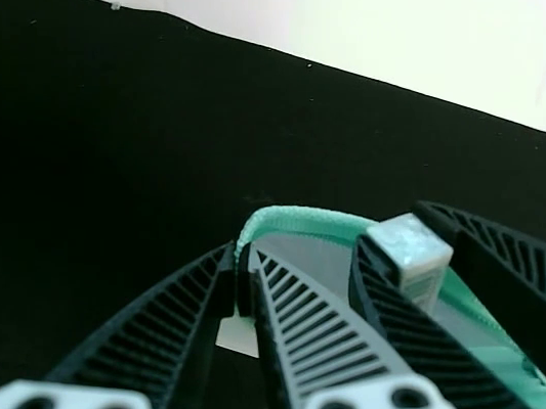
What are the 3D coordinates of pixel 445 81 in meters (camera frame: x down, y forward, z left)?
(-0.083, 0.306, -0.115)

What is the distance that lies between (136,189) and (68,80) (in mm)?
76

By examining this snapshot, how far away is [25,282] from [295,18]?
224mm

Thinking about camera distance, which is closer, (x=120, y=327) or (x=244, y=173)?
(x=120, y=327)

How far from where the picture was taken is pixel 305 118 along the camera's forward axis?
0.276m

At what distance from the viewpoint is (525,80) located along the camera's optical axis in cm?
31.6

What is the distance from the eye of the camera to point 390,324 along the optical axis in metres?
0.099

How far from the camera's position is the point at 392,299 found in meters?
0.108

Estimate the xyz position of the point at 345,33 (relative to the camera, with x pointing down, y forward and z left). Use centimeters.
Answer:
(-11.5, 30.6, -4.9)

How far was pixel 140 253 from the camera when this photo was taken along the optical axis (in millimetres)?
245

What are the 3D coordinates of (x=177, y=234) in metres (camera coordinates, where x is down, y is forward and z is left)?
(0.016, 0.249, 0.051)

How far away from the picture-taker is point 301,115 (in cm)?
27.6

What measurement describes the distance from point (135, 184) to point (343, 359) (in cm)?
19.3

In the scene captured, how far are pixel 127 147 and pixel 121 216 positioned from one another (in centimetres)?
3.9

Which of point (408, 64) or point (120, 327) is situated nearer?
point (120, 327)

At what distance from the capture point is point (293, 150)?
0.270 m

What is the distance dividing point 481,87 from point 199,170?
0.199 metres

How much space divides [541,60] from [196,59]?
24.1 cm

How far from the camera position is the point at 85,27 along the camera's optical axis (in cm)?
27.3

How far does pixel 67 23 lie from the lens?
27.2 centimetres
